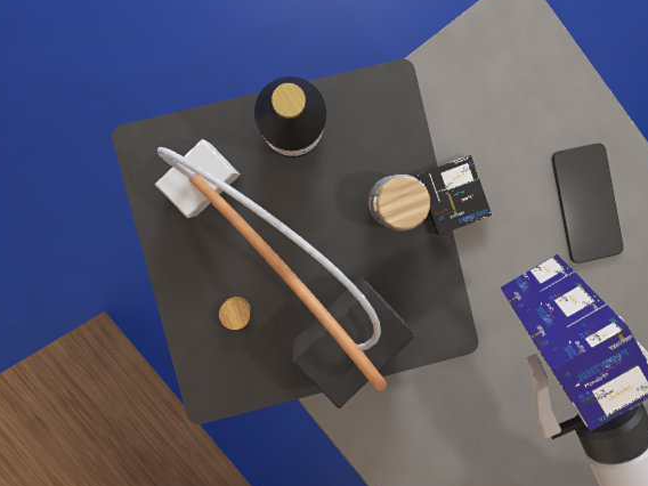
Q1. Camera-to-box located at [454, 195] range? Reply in plain English.
A1. In camera coordinates, the box located at [454, 195] has a depth of 38.5 inches.

Q2. Camera-to-cylinder located at [235, 313] range? Reply in plain English.
A2. In camera coordinates, the cylinder located at [235, 313] has a depth of 38.7 inches.

Q3. Camera-to-surface at [401, 199] range? Reply in plain English.
A3. In camera coordinates, the surface at [401, 199] has a depth of 35.4 inches.

Q4. Camera-to-phone located at [588, 203] range? Reply in plain English.
A4. In camera coordinates, the phone located at [588, 203] has a depth of 39.6 inches.

Q5. Camera-to-surface at [301, 381] range? Reply in plain English.
A5. In camera coordinates, the surface at [301, 381] has a depth of 40.0 inches.

Q6. Camera-to-surface at [297, 338] range? Reply in plain English.
A6. In camera coordinates, the surface at [297, 338] has a depth of 39.4 inches.

